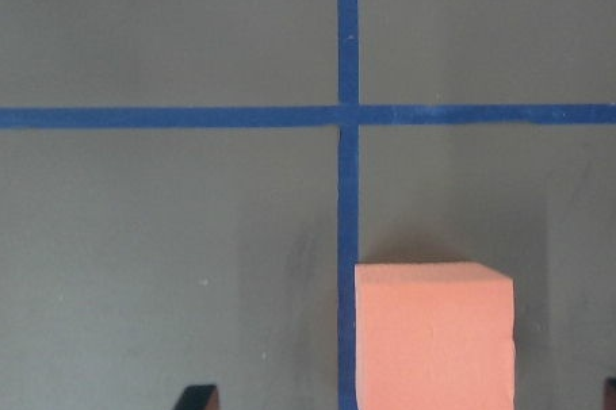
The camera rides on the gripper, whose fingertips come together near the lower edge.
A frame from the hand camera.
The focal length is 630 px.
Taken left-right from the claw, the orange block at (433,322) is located 0.6 inches to the right.
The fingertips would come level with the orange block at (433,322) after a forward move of 3.1 inches.
